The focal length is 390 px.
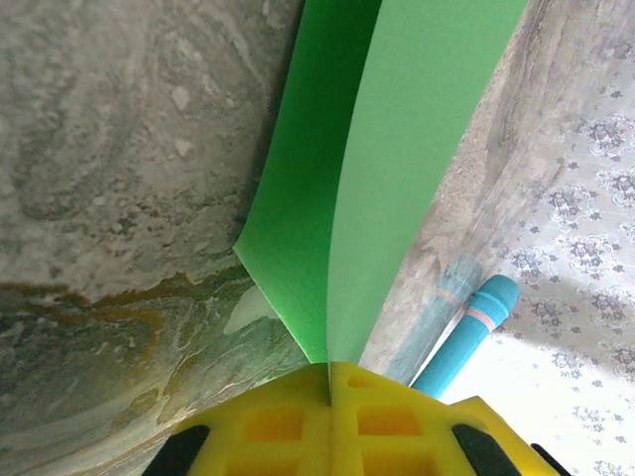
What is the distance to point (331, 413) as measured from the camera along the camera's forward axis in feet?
0.217

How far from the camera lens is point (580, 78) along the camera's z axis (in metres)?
0.306

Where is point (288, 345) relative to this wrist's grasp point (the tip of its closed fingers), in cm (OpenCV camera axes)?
(-1.2, -0.3, 2.5)

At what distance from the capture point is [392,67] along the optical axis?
8.0cm

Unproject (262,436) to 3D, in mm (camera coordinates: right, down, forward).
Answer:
(-11, 36, 70)

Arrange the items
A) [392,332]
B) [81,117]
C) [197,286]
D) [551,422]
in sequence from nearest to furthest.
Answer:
1. [81,117]
2. [197,286]
3. [392,332]
4. [551,422]

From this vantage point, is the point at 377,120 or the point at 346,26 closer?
the point at 346,26

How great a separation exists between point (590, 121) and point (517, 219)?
0.284 metres

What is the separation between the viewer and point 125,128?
0.047 m

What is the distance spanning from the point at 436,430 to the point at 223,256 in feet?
0.154

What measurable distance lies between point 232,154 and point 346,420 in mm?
47

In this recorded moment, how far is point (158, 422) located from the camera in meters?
0.084

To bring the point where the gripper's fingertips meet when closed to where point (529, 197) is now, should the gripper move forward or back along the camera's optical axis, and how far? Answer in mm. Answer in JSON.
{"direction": "forward", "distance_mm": 339}

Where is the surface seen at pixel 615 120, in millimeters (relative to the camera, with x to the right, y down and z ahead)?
(441, -178, 579)

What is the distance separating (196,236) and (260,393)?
0.106ft

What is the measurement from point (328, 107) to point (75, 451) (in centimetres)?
7.5

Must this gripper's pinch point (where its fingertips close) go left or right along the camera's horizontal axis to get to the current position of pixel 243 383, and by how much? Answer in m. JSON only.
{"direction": "left", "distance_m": 0.023}

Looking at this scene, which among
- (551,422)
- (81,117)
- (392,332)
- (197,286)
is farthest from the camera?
(551,422)

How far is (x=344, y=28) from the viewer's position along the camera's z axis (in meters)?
0.061

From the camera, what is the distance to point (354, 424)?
0.207 ft

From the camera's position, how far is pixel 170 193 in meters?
0.057

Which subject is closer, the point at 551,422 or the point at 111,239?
the point at 111,239

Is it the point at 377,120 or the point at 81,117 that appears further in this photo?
the point at 377,120

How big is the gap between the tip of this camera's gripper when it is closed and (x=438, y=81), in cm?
8.2

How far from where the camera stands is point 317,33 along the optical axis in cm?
6.0

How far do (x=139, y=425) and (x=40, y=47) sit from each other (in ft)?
0.235

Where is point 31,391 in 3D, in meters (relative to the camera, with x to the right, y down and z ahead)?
(-0.041, 0.022, 0.055)
